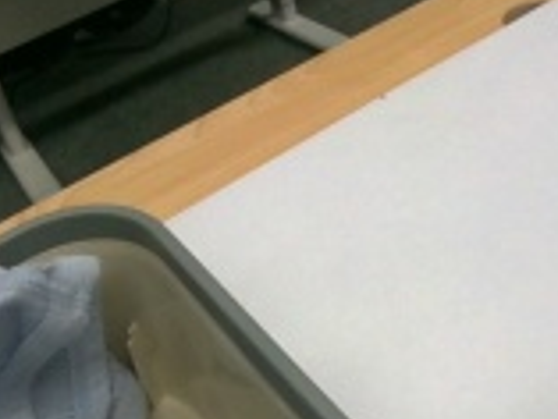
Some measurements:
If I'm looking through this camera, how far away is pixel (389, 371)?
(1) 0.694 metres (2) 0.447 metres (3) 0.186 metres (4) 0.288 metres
4
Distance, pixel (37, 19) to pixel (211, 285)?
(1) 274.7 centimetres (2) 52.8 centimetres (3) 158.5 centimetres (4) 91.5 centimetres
3
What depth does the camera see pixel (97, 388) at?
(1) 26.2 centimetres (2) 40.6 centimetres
1
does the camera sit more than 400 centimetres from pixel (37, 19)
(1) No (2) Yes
1
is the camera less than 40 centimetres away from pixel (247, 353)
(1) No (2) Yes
2
